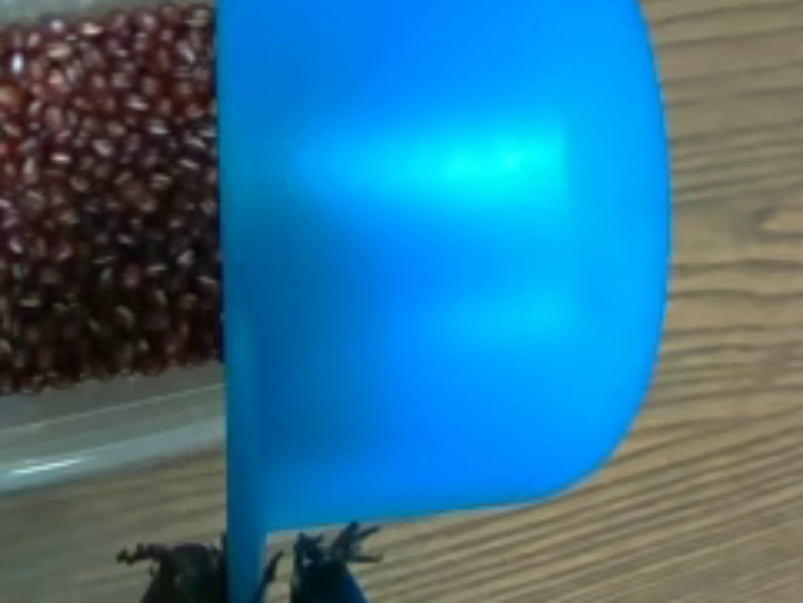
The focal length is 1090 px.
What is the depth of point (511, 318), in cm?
8.9
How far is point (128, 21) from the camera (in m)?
0.27
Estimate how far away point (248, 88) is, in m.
0.09
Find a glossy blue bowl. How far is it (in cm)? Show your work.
Pixel: (444, 168)
Opposite edges: (225, 200), (668, 192)
Span in the image = √((668 - 225)² + (200 - 192)²) = 443 px
Physical span ≈ 3.8 cm
Depth = focal length · physical span / span in the image = 1090 · 3.8 / 443 = 9.3 cm
